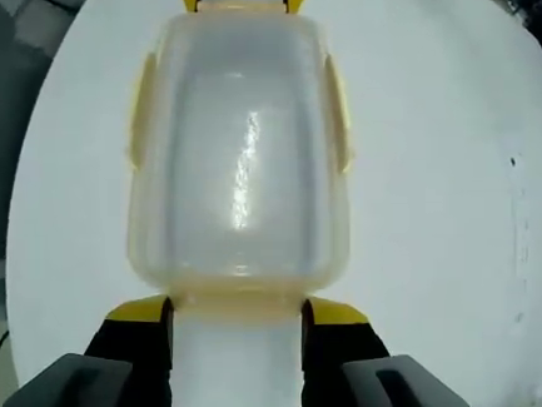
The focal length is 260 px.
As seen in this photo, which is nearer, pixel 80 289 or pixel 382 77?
pixel 80 289

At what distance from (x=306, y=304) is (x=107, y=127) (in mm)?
204

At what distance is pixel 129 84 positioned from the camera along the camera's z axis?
196mm

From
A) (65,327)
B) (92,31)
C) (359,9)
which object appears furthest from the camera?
(359,9)

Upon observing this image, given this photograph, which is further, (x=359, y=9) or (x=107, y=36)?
(x=359, y=9)

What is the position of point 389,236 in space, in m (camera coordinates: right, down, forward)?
(0.098, 0.028, 0.202)

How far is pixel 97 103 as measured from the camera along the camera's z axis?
19.0 cm

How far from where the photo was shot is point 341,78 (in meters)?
0.221

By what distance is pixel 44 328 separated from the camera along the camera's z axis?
151 mm

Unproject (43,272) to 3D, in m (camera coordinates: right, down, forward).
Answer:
(-0.191, 0.065, 0.160)

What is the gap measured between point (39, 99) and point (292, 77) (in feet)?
0.852

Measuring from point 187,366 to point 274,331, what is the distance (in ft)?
0.236

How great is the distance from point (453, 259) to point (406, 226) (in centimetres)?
7.1

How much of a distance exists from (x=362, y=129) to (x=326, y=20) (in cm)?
13.5

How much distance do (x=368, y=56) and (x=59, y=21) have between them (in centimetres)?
38.2

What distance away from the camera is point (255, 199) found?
175 millimetres

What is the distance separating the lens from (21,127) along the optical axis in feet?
0.678

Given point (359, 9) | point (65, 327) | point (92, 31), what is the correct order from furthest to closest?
point (359, 9)
point (92, 31)
point (65, 327)

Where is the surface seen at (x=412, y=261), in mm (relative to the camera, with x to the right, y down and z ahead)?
(122, 50, 202)

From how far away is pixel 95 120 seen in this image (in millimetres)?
187

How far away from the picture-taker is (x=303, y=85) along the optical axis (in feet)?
0.647

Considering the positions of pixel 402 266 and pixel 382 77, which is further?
pixel 382 77

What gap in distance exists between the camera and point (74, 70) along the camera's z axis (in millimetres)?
192
